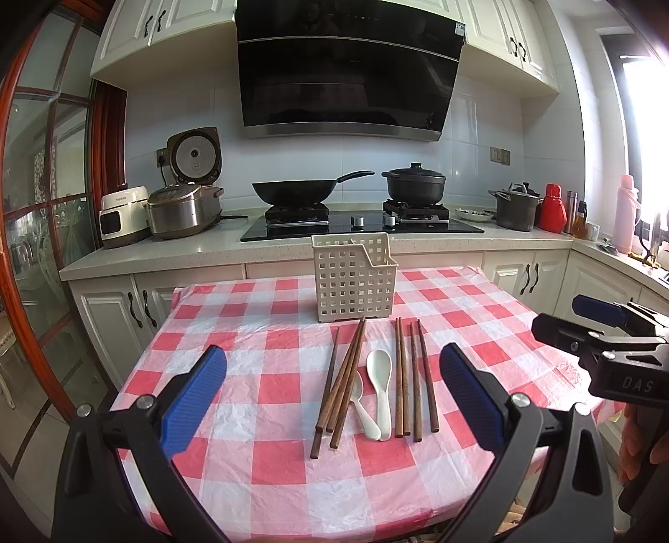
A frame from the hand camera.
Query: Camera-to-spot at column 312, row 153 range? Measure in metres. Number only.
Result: 1.116
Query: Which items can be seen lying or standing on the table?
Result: Chopsticks, two spoons, a perforated basket
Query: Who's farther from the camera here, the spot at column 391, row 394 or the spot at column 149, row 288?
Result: spot at column 149, row 288
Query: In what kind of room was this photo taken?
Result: A kitchen
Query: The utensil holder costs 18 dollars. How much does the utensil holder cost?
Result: 18 dollars
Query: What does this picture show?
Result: A kitchen with a checked cloth on a table holding chopsticks, white spoons and a perforated basket, with gripper jaws in the foreground.
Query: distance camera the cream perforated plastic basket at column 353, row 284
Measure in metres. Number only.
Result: 0.457
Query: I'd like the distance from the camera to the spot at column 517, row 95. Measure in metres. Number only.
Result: 1.026
